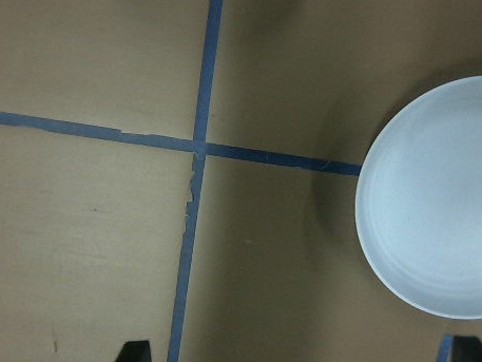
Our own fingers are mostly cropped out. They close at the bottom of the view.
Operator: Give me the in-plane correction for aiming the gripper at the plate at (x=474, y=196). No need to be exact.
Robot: 17 cm right, then 1 cm up
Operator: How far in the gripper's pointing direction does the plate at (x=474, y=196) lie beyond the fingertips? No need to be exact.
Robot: 26 cm
